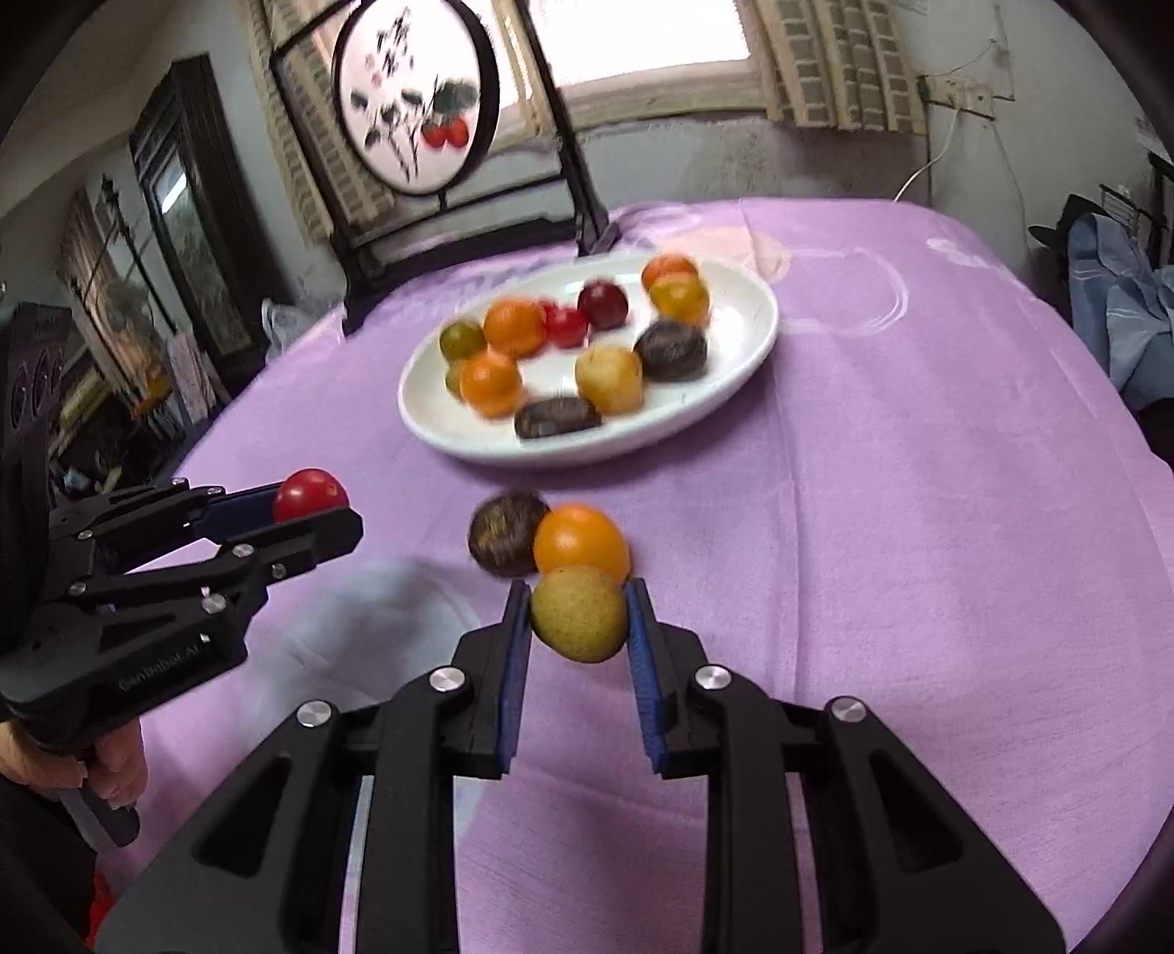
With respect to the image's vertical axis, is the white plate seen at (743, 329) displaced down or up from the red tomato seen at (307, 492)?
up
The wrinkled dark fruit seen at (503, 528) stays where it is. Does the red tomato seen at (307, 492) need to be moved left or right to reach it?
right
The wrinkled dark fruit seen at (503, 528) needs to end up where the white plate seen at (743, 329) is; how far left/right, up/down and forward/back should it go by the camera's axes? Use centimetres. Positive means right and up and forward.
[+13.8, +11.8, +7.4]
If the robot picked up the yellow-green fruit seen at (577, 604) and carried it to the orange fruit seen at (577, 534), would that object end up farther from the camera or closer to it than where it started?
farther
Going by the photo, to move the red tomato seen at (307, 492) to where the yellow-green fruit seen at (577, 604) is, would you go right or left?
right
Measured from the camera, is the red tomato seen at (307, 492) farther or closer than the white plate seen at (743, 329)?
closer
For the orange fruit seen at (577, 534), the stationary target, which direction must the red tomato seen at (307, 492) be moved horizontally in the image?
right
